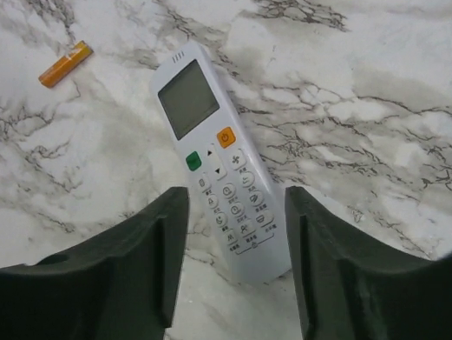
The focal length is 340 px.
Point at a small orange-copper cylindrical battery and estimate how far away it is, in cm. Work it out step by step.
Location: (81, 50)
Edge pixels: (43, 84), (87, 46)
Apparent size = √((87 − 43)² + (84 − 46)²) = 58 px
Real size ≈ 4.2 cm
Distance from the camera = focal length × real size / apparent size = 340 × 4.2 / 58 = 24.6 cm
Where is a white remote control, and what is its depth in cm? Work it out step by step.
Location: (227, 172)
Edge pixels: (174, 55), (276, 276)
Apparent size = √((276 − 174)² + (276 − 55)²) = 243 px
Real size ≈ 14.9 cm
Distance from the camera = focal length × real size / apparent size = 340 × 14.9 / 243 = 20.8 cm
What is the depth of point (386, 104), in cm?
20.5
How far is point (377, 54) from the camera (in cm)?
21.3
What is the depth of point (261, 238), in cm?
18.3
